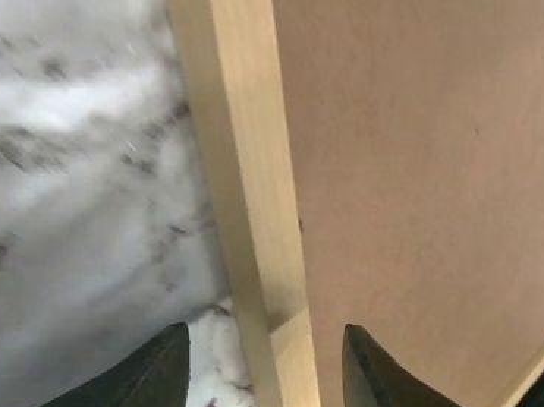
[request] Which of pixel (276, 183) and pixel (469, 135) is the camera farther from?
[reply] pixel (469, 135)
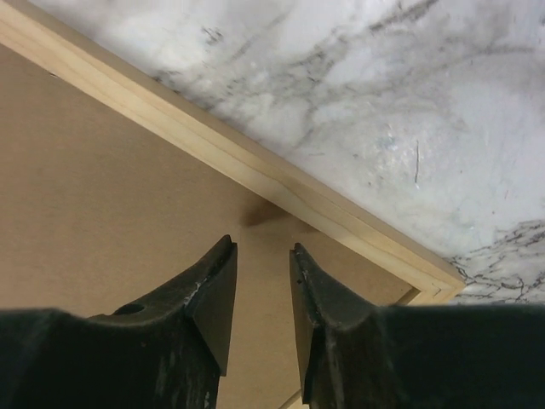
[request] Which of pixel (506, 284) and pixel (480, 186) is the camera farther from?
[reply] pixel (506, 284)
